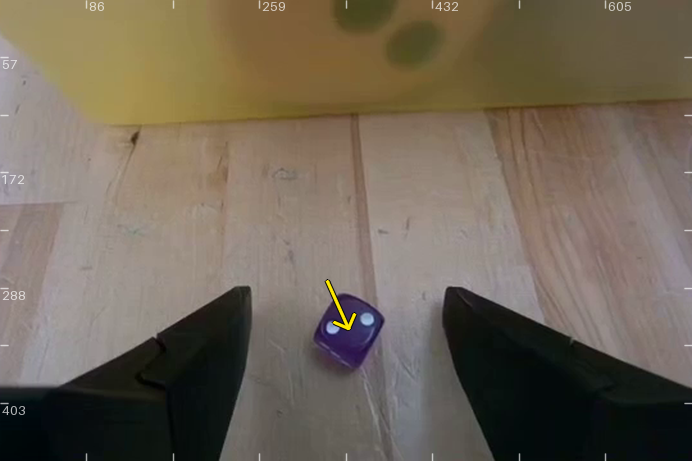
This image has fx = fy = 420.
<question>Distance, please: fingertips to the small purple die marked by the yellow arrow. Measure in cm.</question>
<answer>1.2</answer>
